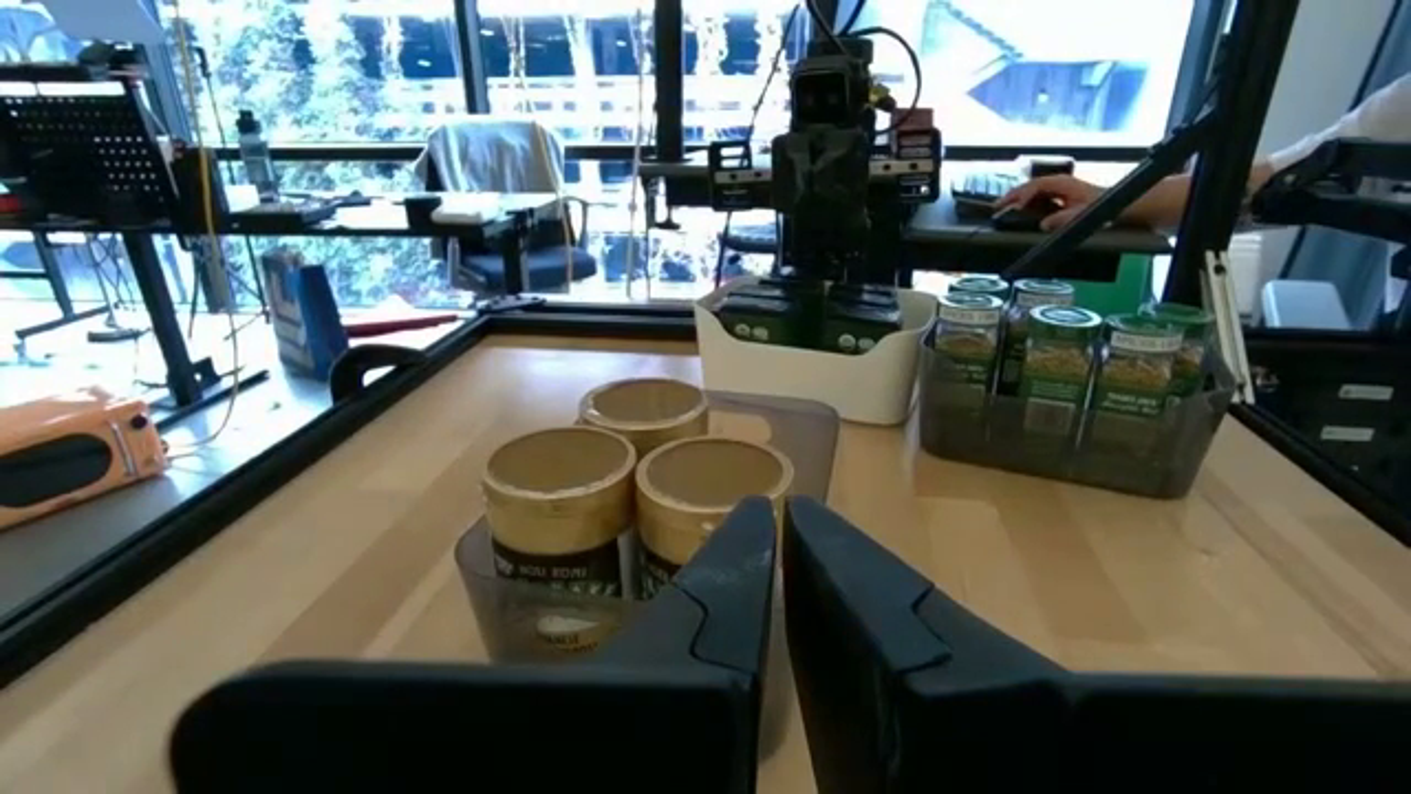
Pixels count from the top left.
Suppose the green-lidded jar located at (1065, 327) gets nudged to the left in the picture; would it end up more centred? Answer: Yes.
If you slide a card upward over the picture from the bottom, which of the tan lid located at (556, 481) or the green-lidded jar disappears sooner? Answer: The tan lid.
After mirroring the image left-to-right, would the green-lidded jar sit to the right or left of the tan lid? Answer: Left.
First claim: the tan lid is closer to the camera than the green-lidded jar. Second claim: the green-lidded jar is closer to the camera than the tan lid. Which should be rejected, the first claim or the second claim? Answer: The second claim.
